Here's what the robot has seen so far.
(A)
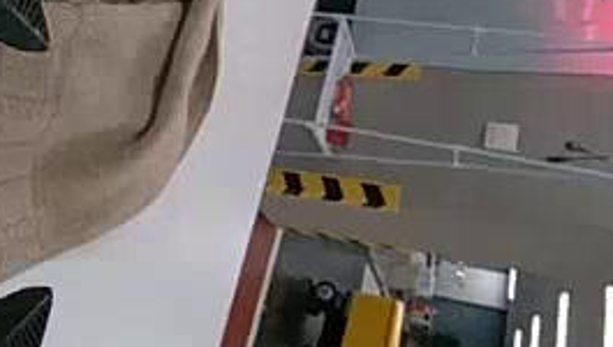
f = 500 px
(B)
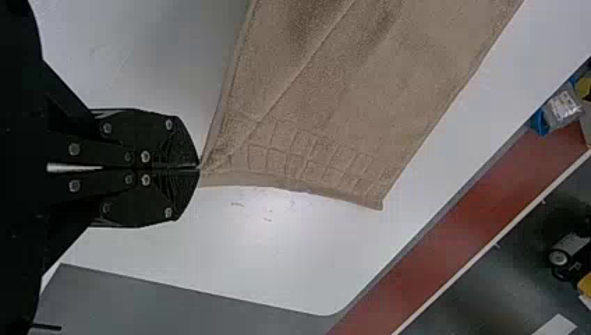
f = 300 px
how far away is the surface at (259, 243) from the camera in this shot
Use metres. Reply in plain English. From the viewpoint of this photo, the surface at (259, 243) is 0.39 m away.
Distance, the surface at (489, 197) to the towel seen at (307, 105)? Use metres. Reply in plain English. The actual distance between the surface at (489, 197) and the towel seen at (307, 105) is close to 2.30 m.
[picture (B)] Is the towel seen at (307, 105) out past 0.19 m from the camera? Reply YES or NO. YES
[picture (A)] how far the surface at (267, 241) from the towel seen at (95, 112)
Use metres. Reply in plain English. Measured point to point, the surface at (267, 241) and the towel seen at (95, 112) are 2.77 m apart.
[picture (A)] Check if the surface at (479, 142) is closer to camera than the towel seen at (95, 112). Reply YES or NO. NO
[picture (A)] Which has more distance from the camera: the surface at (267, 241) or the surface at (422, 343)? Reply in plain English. Between the surface at (422, 343) and the surface at (267, 241), the more distant from the lens is the surface at (422, 343).
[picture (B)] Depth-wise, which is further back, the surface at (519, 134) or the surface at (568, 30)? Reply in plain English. Between the surface at (519, 134) and the surface at (568, 30), the object deeper in the scene is the surface at (519, 134).
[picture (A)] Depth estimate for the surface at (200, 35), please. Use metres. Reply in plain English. The camera is separated from the surface at (200, 35) by 0.35 m.
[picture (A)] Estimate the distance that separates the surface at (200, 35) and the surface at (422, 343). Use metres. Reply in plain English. The estimated distance from the surface at (422, 343) to the surface at (200, 35) is 14.72 m.
